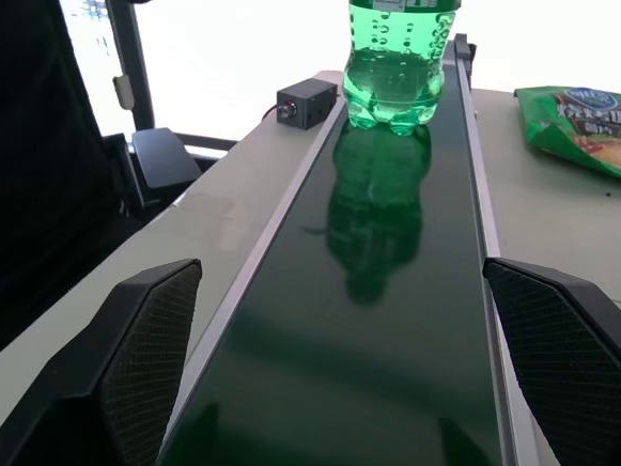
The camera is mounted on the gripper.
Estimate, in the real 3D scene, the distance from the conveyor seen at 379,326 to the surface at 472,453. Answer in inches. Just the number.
1.6
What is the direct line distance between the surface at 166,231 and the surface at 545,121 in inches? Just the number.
14.4
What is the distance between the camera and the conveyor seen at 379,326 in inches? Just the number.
4.9
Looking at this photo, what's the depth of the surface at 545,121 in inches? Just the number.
16.1
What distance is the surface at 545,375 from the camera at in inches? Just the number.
3.1
